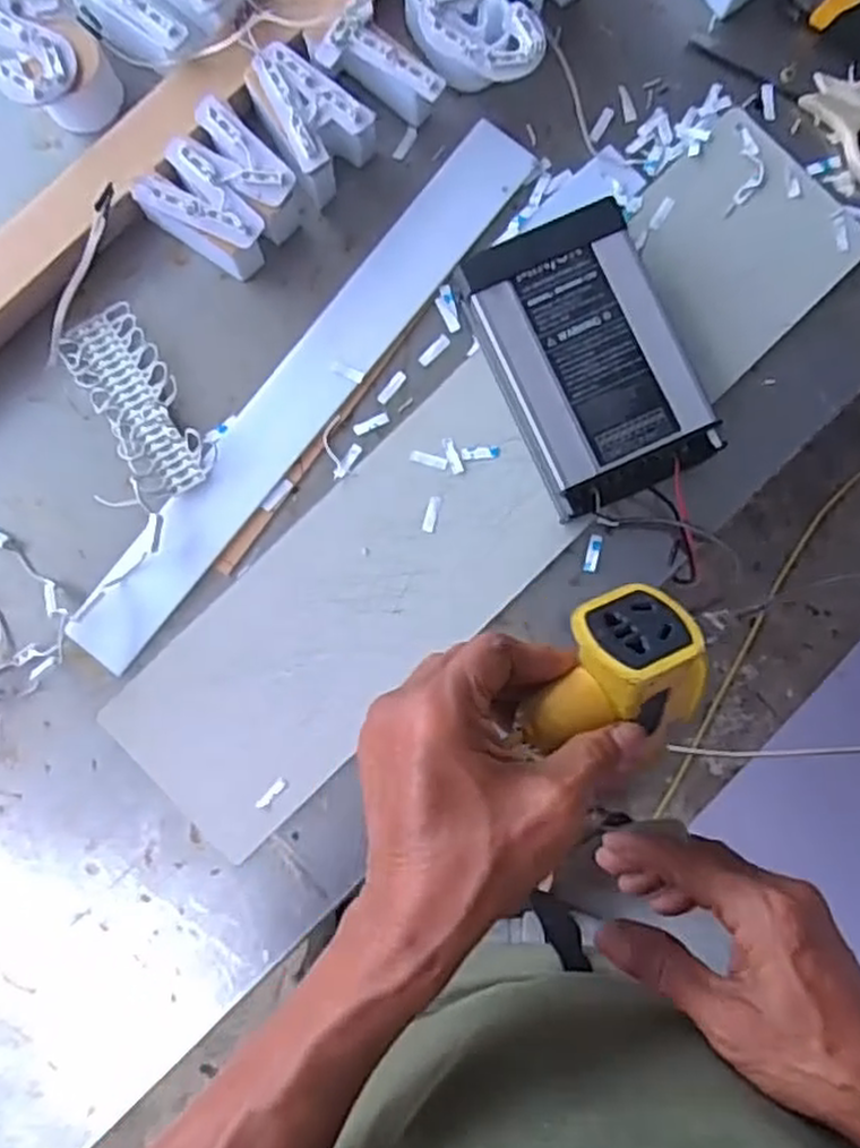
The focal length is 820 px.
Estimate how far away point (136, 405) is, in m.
0.542
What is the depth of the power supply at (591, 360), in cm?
53.9
